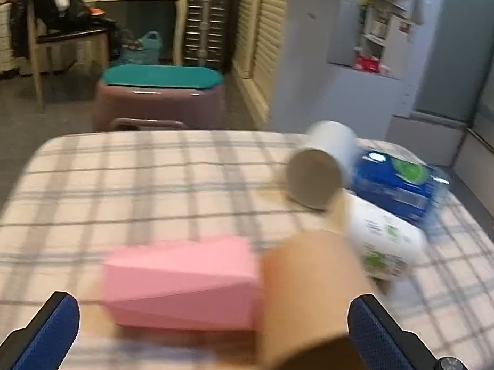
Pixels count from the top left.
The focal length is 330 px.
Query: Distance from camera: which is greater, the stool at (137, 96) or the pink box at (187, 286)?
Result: the stool
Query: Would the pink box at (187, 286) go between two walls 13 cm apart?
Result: yes
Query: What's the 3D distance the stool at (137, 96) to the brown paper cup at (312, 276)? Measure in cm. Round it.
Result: approx. 66 cm
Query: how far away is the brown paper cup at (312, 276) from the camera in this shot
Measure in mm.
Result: approx. 181 mm
